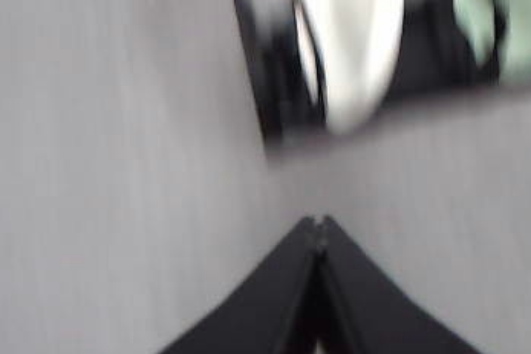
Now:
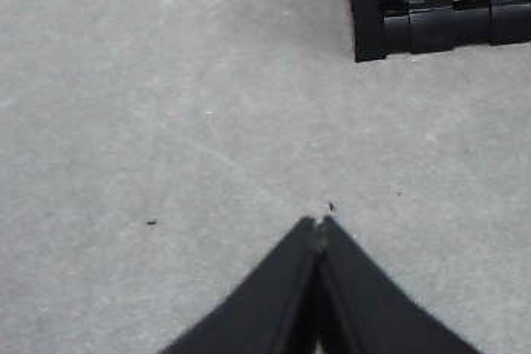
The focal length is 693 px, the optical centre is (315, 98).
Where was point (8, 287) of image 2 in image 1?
[84, 352]
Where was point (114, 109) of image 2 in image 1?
[113, 210]
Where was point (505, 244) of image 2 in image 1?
hidden
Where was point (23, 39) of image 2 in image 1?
[32, 149]
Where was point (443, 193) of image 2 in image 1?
hidden
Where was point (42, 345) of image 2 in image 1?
out of view
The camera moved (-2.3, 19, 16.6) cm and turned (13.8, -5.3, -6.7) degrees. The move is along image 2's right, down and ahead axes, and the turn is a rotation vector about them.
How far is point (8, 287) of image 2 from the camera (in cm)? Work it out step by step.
In image 1: (84, 352)
Lens distortion: small
Without the rotation = (84, 352) rotated by (-13.8, 5.3, 6.7) degrees = (89, 523)
Disparity in y = 523 - 287 = 236 px
Pixels from centre = 523 - 98 = 425 px
Depth = (focal length * move down - pixels from centre * move ahead) / disparity = (693 * 19 - 425 * 16.6) / 236 = (13167 - 7055) / 236 = 6112 / 236 = 25.9 cm
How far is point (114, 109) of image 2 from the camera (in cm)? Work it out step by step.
In image 1: (113, 210)
Lens distortion: small
Without the rotation = (113, 210) rotated by (-13.8, 5.3, 6.7) degrees = (148, 364)
Disparity in y = 364 - 109 = 255 px
Pixels from centre = 364 - 98 = 266 px
Depth = (focal length * move down - pixels from centre * move ahead) / disparity = (693 * 19 - 266 * 16.6) / 255 = (13167 - 4415.6) / 255 = 8751.4 / 255 = 34.3 cm
